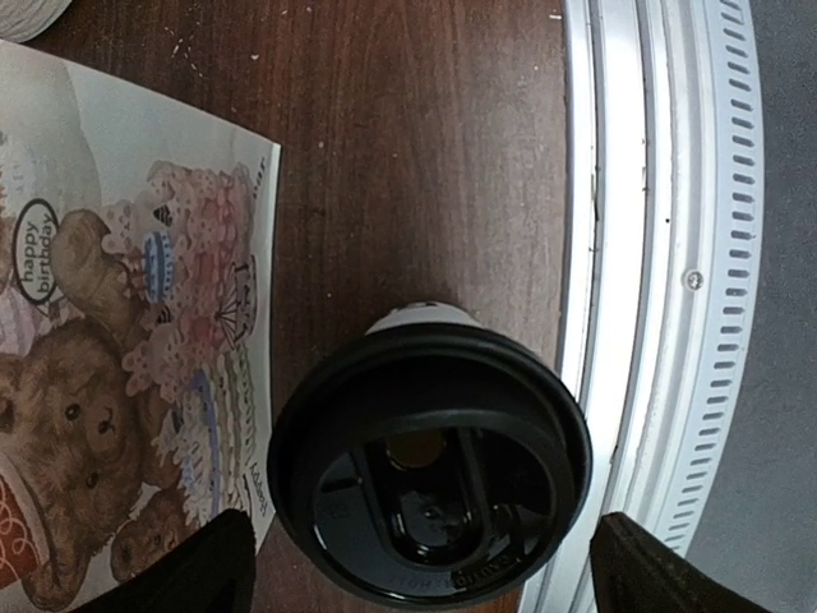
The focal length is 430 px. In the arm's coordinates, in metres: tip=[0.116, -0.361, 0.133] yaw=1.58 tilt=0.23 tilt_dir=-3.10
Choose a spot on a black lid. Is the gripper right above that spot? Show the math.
Black lid: at (429, 466)
Where the gripper would land: (424, 533)
Error right in the picture ≈ 0.001 m
Error up in the picture ≈ 0.019 m
Picture right, in the arm's axes = (cos(yaw), sin(yaw)) = (cos(1.58), sin(1.58)) = (-0.009, 1.000)
Picture up, in the arm's axes = (-sin(yaw), cos(yaw)) = (-1.000, -0.009)
Move = error right × picture right + error up × picture up = 0.001 × (-0.009, 1.000) + 0.019 × (-1.000, -0.009) = (-0.019, 0.001) m
Target = tip + move = (0.116, -0.361) + (-0.019, 0.001) = (0.097, -0.360) m
Distance to move = √((-0.019)² + 0.001²) = 0.019 m
Lined up (within 0.02 m)? 0.019 < 0.02, so yes
